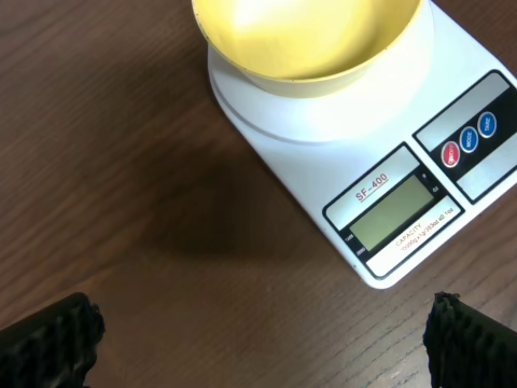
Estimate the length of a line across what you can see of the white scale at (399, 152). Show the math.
Actual size ≈ 15.1 cm
Edges: (283, 183), (466, 32)
Size in the image = √((466 - 283)² + (183 - 32)²) = 237 px
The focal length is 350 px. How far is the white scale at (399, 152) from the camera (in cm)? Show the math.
Depth = focal length · actual size / size in the image = 350 · 15.1 / 237 = 22.3 cm
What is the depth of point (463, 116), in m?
0.213
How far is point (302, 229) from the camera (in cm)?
23.5
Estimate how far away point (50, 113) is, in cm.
27.9
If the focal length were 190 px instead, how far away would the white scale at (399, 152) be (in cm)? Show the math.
Depth = focal length · actual size / size in the image = 190 · 15.1 / 237 = 12.1 cm
